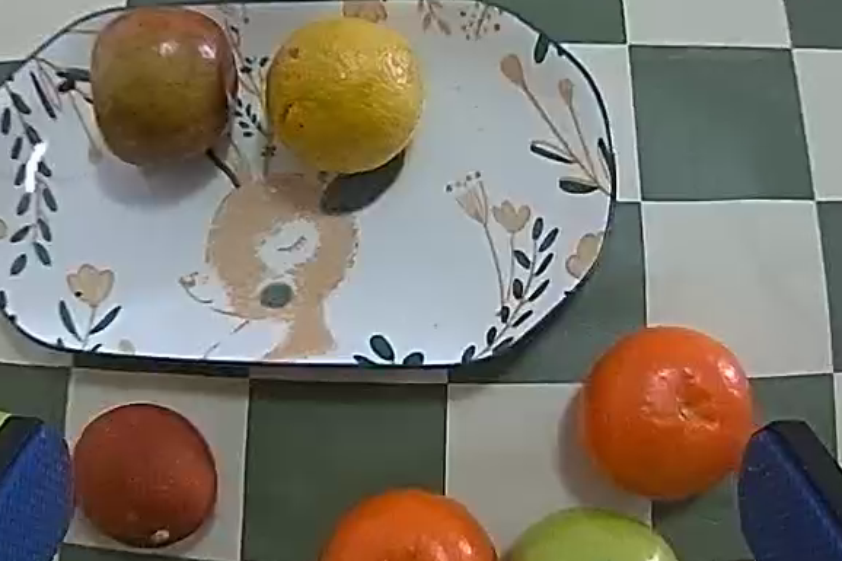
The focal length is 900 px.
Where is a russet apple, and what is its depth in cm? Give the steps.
Pixel: (163, 83)
Opposite edges: (163, 6), (163, 165)
Span in pixels = 165 − 6 = 159 px
Physical span ≈ 6.3 cm
Depth = focal length × physical span / span in pixels = 900 × 6.3 / 159 = 35.7 cm
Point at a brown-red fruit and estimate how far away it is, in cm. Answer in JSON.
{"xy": [146, 474], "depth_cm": 29.9}
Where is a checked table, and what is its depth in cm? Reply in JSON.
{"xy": [699, 95], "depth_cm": 38.5}
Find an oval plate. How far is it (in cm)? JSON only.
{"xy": [525, 212], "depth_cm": 36.3}
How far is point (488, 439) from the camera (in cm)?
34.1
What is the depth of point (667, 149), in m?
0.377
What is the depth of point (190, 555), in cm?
33.2
